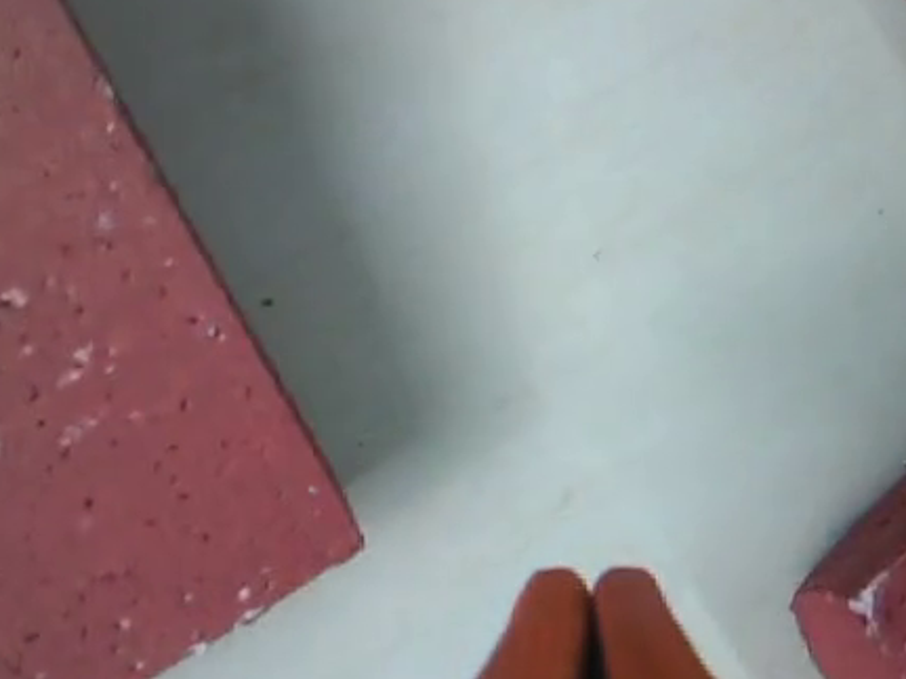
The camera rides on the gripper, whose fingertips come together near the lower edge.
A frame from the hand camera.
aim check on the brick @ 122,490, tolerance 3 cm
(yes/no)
No.
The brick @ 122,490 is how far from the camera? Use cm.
That's 17.0 cm.
